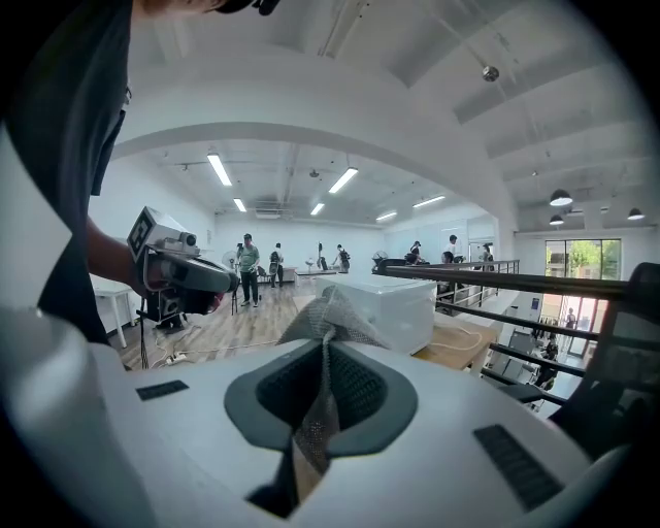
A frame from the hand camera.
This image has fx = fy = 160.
> Camera-to-white microwave at (376, 305) range? No need to be exact.
around 0.4 meters
> Let me know the depth of the spot at (295, 168). No need to be exact.
around 3.6 meters
> Let me know the depth of the spot at (262, 171). No need to be exact.
around 3.5 meters
> Give me the range from the camera to the spot at (454, 187). No need to be exact.
around 1.9 meters
> camera to the spot at (264, 303) longer than camera to the spot at (356, 136)? Yes or no?
yes
